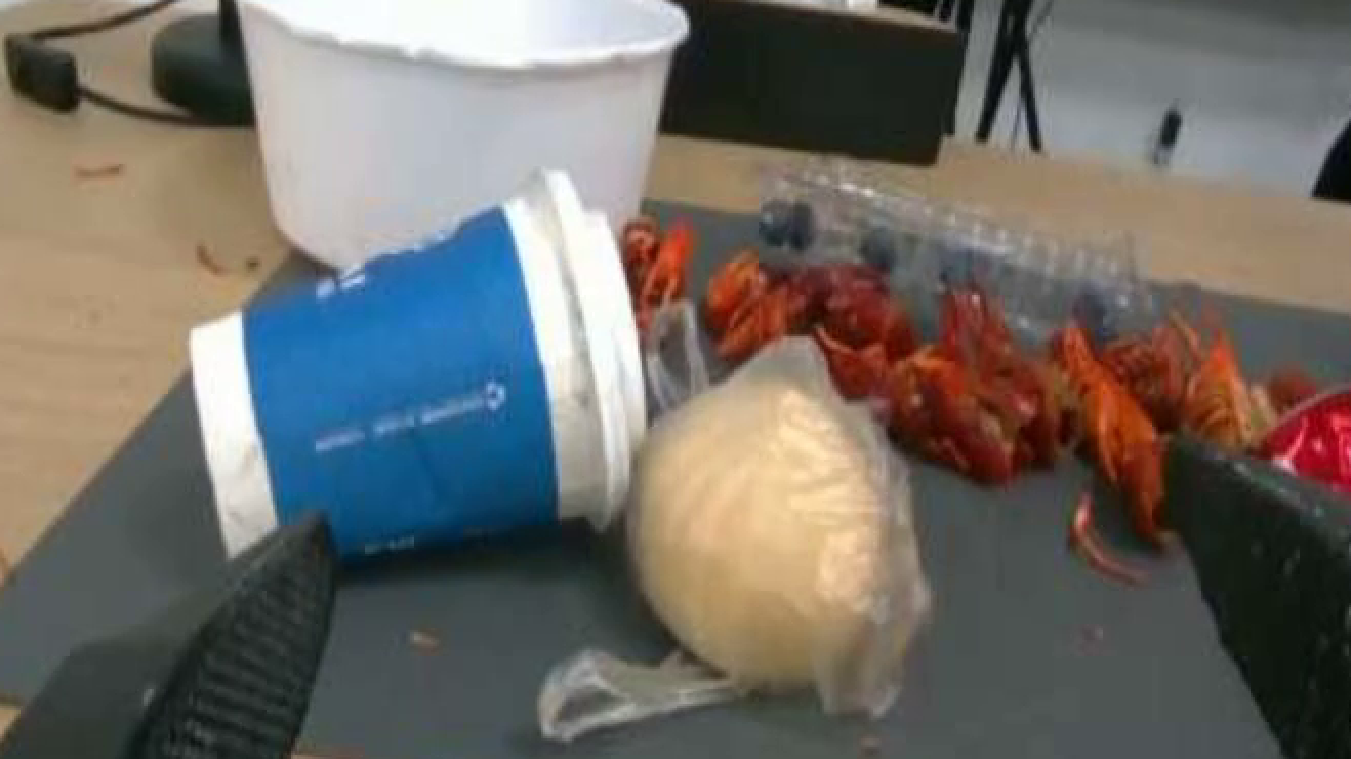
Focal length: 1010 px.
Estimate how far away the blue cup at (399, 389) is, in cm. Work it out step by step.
True span: about 12.6 cm
Opposite edges: (197, 436), (637, 336)
Apparent span = sqrt((637 - 197)^2 + (436 - 336)^2) = 451 px
Depth = focal length * true span / apparent span = 1010 * 12.6 / 451 = 28.2 cm
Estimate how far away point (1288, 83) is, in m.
2.679
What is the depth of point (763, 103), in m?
0.723
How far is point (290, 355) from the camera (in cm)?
28.6
